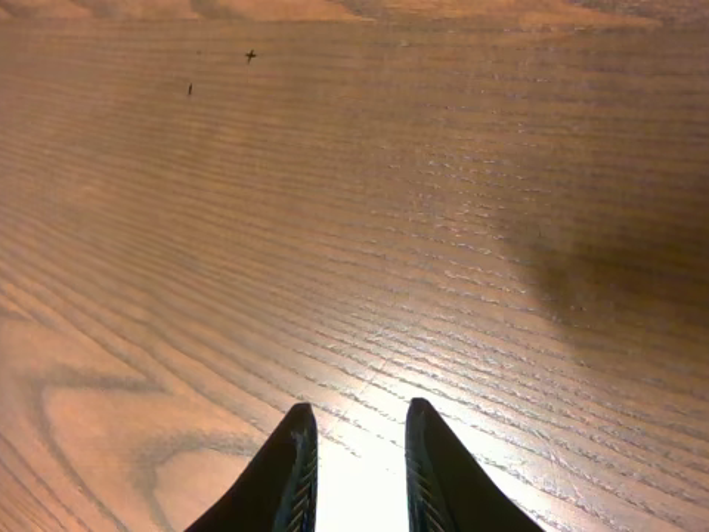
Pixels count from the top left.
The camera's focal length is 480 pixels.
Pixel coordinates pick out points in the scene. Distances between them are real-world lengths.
### Measure point (81, 114) to point (347, 33), straight line. No need to be exact.
17 centimetres

### When you look at this photo, can you tell me which of the two, point (516, 395) or point (378, 113), is positioned farther away from the camera that took it?
point (378, 113)

### Is the separation between point (81, 114) and the camera under 50 centimetres? Return a boolean.
true

### distance from camera to point (347, 33)? No need to be exact.
20 centimetres

### Say how far point (671, 494) is from point (516, 395). No need to be exact.
5 centimetres

### point (671, 494) further from lens than point (86, 164)
Return a boolean.
false

### Estimate the distance between the camera and point (538, 358). No need to be exact.
16 centimetres

